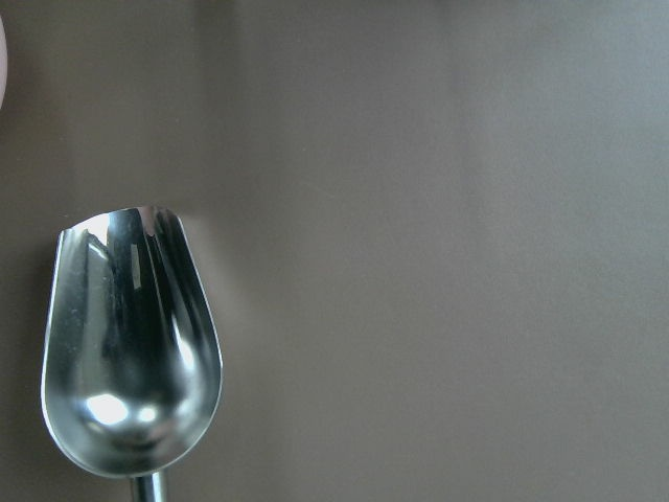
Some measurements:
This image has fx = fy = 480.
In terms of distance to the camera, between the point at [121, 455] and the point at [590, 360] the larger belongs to the point at [590, 360].
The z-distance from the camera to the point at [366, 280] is 29 cm.
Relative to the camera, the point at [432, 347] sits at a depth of 29 cm.
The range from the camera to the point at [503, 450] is 29 cm.
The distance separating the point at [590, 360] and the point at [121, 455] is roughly 27 cm.
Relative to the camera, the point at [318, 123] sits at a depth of 29 cm.
